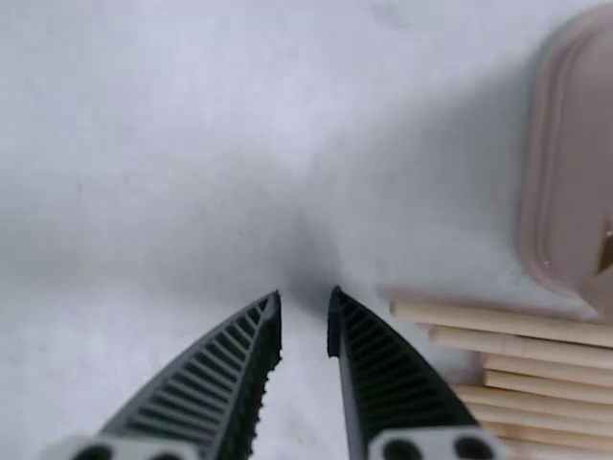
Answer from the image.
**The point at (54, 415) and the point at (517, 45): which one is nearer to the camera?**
point at (517, 45)

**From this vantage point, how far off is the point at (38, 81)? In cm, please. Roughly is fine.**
12

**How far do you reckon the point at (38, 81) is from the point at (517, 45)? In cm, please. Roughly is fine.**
13

